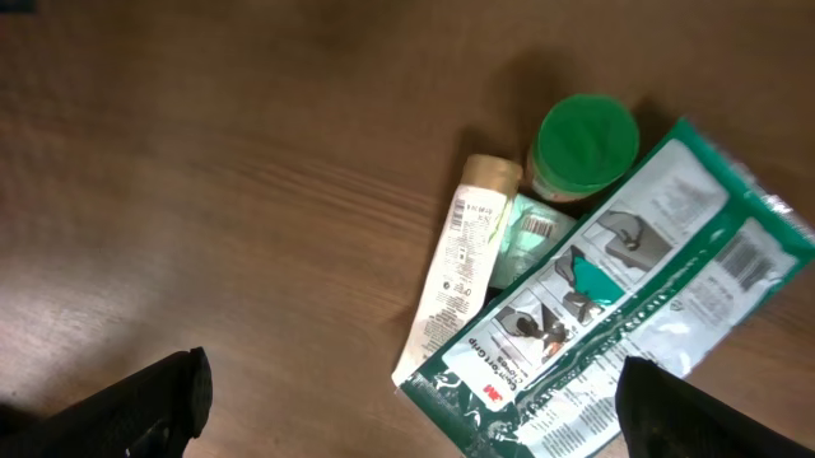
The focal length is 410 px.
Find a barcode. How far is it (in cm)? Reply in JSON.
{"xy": [745, 262], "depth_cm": 30.2}
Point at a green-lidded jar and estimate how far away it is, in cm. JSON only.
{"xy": [583, 148], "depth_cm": 28.3}
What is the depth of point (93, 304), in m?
0.436
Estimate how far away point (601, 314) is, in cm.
30.3
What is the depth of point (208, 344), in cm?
41.1
